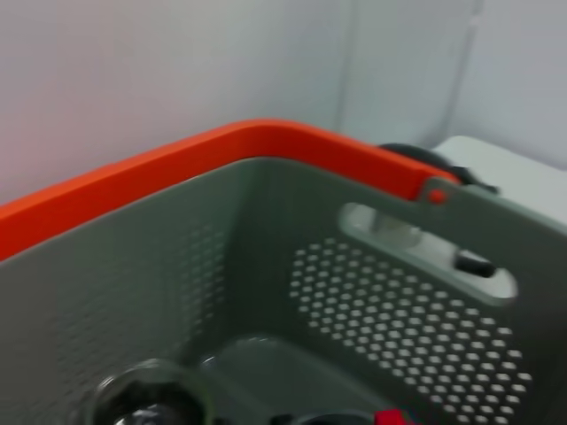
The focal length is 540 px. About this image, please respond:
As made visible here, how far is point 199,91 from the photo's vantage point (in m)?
0.342

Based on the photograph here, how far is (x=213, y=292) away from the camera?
15.53 inches

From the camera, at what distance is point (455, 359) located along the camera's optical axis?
0.349 metres

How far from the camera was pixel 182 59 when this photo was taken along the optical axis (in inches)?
12.58

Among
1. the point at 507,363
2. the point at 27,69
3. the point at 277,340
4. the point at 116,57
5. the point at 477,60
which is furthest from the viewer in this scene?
the point at 477,60

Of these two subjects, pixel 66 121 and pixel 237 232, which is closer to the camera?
pixel 66 121

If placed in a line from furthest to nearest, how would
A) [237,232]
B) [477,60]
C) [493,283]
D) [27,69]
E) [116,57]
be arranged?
[477,60] > [493,283] > [237,232] > [116,57] > [27,69]

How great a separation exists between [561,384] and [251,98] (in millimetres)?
265

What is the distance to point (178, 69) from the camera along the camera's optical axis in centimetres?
32.1

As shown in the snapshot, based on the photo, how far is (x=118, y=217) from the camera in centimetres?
29.6

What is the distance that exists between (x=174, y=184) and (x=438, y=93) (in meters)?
0.550

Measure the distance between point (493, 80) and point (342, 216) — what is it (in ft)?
1.811

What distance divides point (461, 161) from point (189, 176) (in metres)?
0.535

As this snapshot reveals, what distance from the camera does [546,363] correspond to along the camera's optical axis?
12.16 inches

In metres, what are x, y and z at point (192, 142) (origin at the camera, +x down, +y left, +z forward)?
(-0.043, 0.050, 0.317)

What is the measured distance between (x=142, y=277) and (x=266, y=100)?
6.42 inches

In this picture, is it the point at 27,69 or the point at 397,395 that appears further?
the point at 397,395

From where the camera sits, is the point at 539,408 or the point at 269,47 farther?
the point at 269,47

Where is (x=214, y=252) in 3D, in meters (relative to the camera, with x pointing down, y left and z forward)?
(0.025, 0.044, 0.374)

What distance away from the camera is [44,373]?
0.302 meters

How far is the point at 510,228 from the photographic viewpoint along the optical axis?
0.294 metres

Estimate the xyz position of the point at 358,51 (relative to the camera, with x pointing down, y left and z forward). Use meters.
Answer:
(-0.152, -0.074, 0.502)

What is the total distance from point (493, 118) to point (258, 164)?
0.583 m
